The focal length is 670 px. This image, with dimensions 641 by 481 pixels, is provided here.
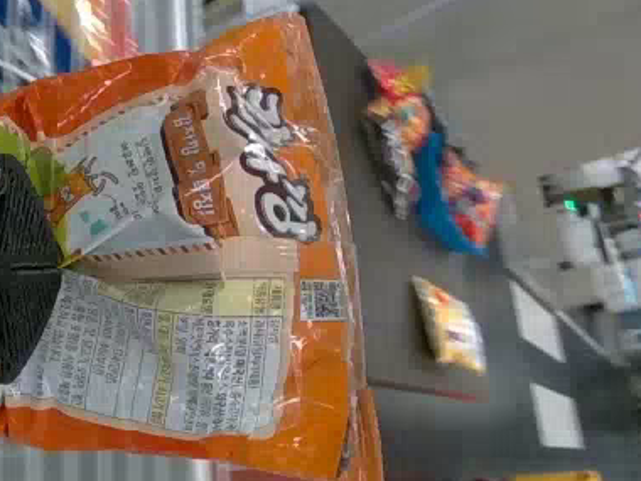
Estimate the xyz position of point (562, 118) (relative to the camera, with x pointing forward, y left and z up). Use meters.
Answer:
(1.976, -0.697, 0.351)

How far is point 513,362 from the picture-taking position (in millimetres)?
5436

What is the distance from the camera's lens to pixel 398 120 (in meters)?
1.455

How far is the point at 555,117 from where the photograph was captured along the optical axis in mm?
1965

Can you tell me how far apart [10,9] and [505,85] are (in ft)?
5.118

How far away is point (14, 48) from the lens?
17.27 inches

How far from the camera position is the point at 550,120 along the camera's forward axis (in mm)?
1981

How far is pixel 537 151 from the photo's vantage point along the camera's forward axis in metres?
2.135

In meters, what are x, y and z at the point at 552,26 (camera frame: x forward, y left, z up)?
(1.655, -0.557, 0.518)

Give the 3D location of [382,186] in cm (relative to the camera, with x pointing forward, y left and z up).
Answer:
(140.3, -12.6, 11.2)

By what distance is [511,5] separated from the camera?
170.1cm

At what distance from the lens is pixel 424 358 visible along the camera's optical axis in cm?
135.3

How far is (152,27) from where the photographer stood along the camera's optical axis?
52.9 cm
